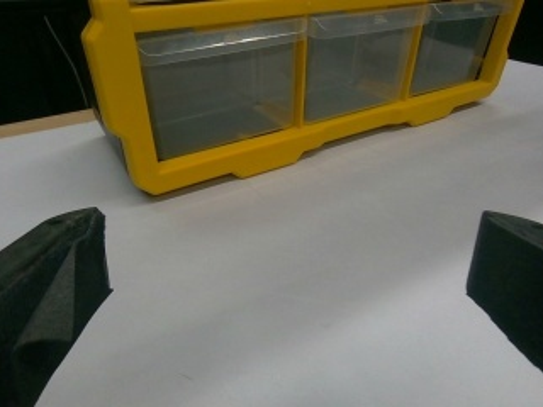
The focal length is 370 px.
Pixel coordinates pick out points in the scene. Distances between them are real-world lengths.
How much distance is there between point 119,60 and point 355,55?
0.186m

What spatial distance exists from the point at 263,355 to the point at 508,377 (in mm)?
99

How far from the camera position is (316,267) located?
20.5 cm

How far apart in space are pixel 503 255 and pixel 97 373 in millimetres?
152

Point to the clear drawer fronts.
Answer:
(219, 87)

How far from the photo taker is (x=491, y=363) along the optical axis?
6.23 inches

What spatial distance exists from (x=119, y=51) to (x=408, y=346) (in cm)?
20.3

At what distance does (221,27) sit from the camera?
0.221 meters

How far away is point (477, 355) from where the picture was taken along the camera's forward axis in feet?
0.529

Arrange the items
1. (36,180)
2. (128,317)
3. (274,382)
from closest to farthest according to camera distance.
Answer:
1. (274,382)
2. (128,317)
3. (36,180)

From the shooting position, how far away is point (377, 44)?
30.5 cm

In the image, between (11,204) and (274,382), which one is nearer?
(274,382)

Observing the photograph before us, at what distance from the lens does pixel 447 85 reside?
0.385m

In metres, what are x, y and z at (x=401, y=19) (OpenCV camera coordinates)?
(0.101, -0.144, 0.292)

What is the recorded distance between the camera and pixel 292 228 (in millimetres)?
234

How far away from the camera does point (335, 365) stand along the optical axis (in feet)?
0.510

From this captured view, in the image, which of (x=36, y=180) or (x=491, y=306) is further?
(x=36, y=180)

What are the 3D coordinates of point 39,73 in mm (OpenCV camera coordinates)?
(-791, -444, 1205)
